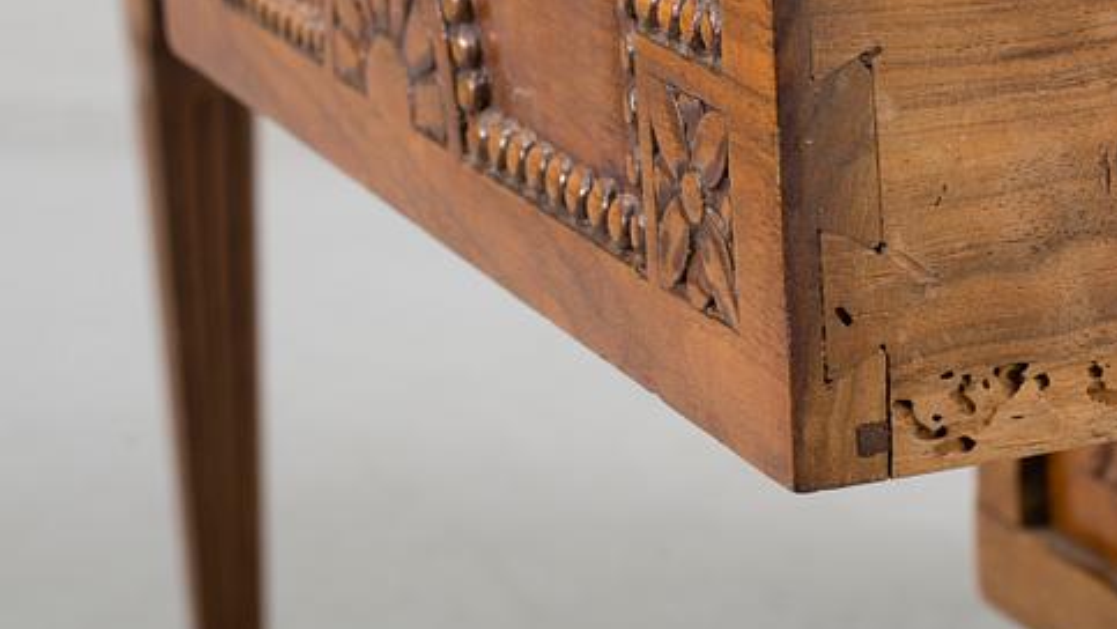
<question>Let me know the depth of the rosette carved square at x=690, y=195. (in cm) Use a full sentence.</question>
<answer>The camera sees the rosette carved square at x=690, y=195 at a depth of 86.5 centimeters.</answer>
<question>How far off is the point at x=942, y=112 from whoever took this picture? (in cm) Tell me briefly.</question>
<answer>The camera depth at the point at x=942, y=112 is 82.9 centimeters.</answer>
<question>Let me know the depth of the point at x=725, y=181. (in cm) Tell me briefly.</question>
<answer>The point at x=725, y=181 is at a depth of 85.0 centimeters.</answer>
<question>What depth does the camera see the point at x=1108, y=299 at? (in cm) Use a full sentence.</question>
<answer>Relative to the camera, the point at x=1108, y=299 sits at a depth of 84.6 centimeters.</answer>
<question>What distance is the point at x=970, y=17 from the camera at? (in cm) Tell me briefly.</question>
<answer>The depth of the point at x=970, y=17 is 82.9 centimeters.</answer>
<question>Length of the straight line joining the rosette carved square at x=690, y=195 and the point at x=942, y=112? (in cm) Use a full sentence.</question>
<answer>The real-world distance between the rosette carved square at x=690, y=195 and the point at x=942, y=112 is approximately 5.9 centimeters.</answer>
